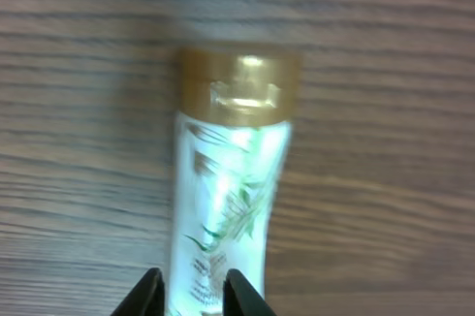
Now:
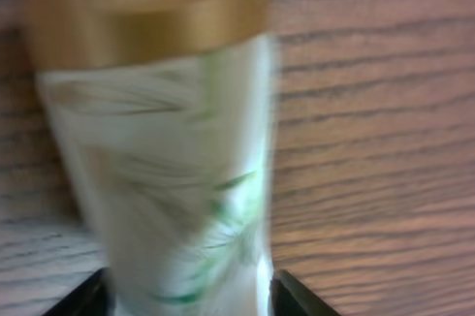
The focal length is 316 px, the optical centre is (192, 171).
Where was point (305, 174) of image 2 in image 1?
[395, 146]
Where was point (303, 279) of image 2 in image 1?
[371, 223]
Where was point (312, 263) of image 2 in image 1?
[381, 212]
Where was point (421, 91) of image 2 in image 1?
out of view
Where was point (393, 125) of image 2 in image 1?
[463, 127]
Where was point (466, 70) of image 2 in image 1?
out of view
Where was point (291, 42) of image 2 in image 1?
[411, 56]
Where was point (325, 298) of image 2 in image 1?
[381, 242]
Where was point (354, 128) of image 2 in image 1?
[436, 122]
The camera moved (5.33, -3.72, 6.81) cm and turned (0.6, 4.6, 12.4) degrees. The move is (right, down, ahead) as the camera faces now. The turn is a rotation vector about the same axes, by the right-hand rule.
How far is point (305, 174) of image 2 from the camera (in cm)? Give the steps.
Same point in image 1: (395, 146)
Lens distortion: small
Without the rotation = (395, 146) rotated by (-0.6, -4.6, -12.4) degrees = (352, 112)
Shift in y = 112 - 174 = -62 px
Pixels from centre = 112 - 171 = -59 px
Depth = (focal length * move down - pixels from centre * move ahead) / shift = (316 * (-3.72) - (-59) * 6.81) / (-62) = (-1175.52 - (-401.79)) / (-62) = -773.73 / (-62) = 12.5 cm
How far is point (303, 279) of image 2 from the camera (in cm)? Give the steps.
Same point in image 1: (371, 223)
Lens distortion: small
Without the rotation = (371, 223) rotated by (-0.6, -4.6, -12.4) degrees = (346, 189)
Shift in y = 189 - 279 = -90 px
Pixels from centre = 189 - 171 = 18 px
Depth = (focal length * move down - pixels from centre * move ahead) / shift = (316 * (-3.72) - 18 * 6.81) / (-90) = (-1175.52 - 122.58) / (-90) = -1298.1 / (-90) = 14.4 cm
